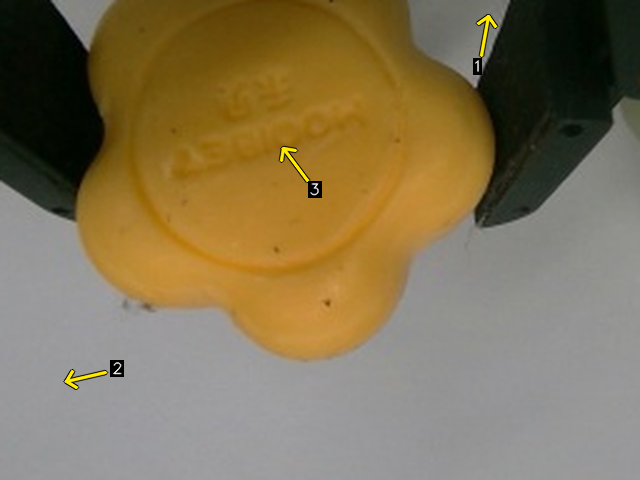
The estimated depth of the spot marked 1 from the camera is 14.5 cm.
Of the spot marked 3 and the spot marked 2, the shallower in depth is the spot marked 3.
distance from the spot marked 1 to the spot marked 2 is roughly 18.0 cm
